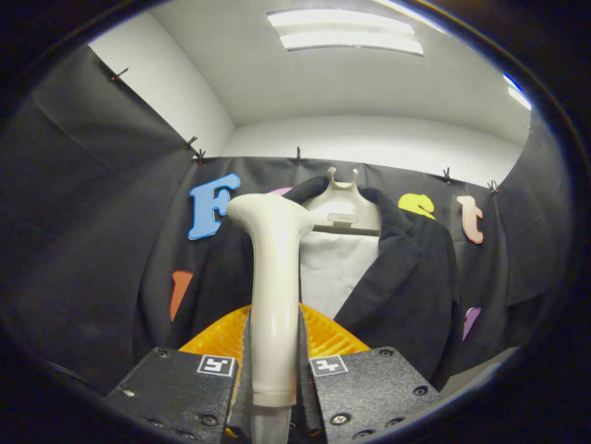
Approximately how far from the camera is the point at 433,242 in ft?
0.838

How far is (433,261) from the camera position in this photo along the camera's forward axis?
234 mm

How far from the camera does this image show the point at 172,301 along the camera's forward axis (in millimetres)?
595

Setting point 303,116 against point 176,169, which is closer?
point 176,169

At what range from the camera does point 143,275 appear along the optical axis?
58.4cm

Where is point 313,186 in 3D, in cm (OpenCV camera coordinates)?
(3.1, -6.9, 33.4)

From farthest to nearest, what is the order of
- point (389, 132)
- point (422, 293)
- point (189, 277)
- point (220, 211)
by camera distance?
point (389, 132), point (220, 211), point (189, 277), point (422, 293)

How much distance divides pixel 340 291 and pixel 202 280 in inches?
7.51

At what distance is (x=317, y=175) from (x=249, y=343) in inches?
35.83

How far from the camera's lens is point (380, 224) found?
27.5 centimetres

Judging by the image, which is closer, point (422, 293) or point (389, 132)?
point (422, 293)

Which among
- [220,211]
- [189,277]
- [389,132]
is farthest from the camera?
[389,132]

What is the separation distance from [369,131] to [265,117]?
3.586 ft

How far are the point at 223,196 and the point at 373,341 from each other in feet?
2.770

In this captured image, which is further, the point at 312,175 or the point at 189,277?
the point at 312,175

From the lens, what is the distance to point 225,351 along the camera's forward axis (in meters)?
0.071

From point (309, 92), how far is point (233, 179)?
127.0cm

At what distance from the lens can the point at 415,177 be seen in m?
0.849

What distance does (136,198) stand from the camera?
60.9cm

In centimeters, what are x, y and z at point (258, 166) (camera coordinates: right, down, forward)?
(-19.1, -33.3, 99.3)

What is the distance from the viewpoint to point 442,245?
25.4 centimetres

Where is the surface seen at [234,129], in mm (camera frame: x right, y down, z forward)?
(-635, -1155, 1866)

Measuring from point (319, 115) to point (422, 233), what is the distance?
1.791m
